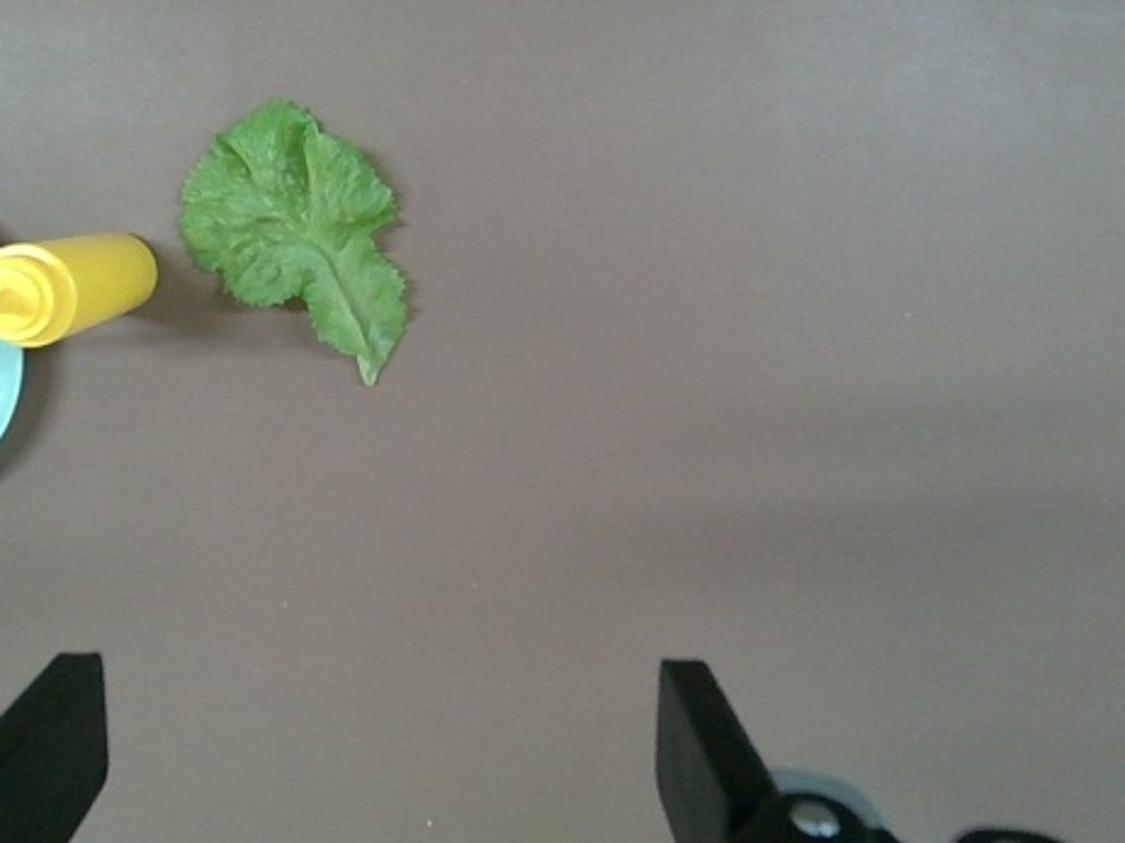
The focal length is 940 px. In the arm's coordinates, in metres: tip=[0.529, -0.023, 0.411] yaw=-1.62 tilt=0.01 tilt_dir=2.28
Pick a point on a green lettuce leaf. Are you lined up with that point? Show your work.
Green lettuce leaf: pixel (287, 202)
Going straight down, the gripper lands at: (433, 355)
Gap right in the picture ≈ -0.084 m
Gap up in the picture ≈ 0.092 m
Picture right, in the arm's axes = (cos(yaw), sin(yaw)) = (cos(-1.62), sin(-1.62)) = (-0.049, -0.999)
Picture up, in the arm's axes = (-sin(yaw), cos(yaw)) = (0.999, -0.049)
Move = gap right × picture right + gap up × picture up = -0.084 × (-0.049, -0.999) + 0.092 × (0.999, -0.049) = (0.096, 0.079) m
New position = tip + move = (0.529, -0.023) + (0.096, 0.079) = (0.625, 0.056) m
Distance to move = √(0.096² + 0.079²) = 0.124 m
Lined up (within 0.02 m)? 0.124 ≥ 0.02, so no
